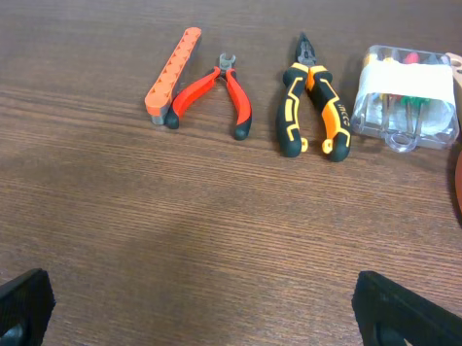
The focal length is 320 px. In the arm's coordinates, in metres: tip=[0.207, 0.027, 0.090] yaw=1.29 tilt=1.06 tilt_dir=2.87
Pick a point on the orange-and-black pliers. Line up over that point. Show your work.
Orange-and-black pliers: pixel (200, 86)
Where the gripper would land: (201, 338)
Offset right in the picture ≈ -0.002 m
Offset up in the picture ≈ 0.201 m
Picture right, in the arm's axes = (cos(yaw), sin(yaw)) = (cos(1.29), sin(1.29)) = (0.277, 0.961)
Picture up, in the arm's axes = (-sin(yaw), cos(yaw)) = (-0.961, 0.277)
Move = offset right * picture right + offset up * picture up = -0.002 * (0.277, 0.961) + 0.201 * (-0.961, 0.277) = (-0.194, 0.054) m
Target = tip + move = (0.207, 0.027) + (-0.194, 0.054) = (0.013, 0.081) m
Distance to move = sqrt((-0.194)^2 + 0.054^2) = 0.201 m
Lined up before the move (within 0.02 m)? 0.201 >= 0.02, so no
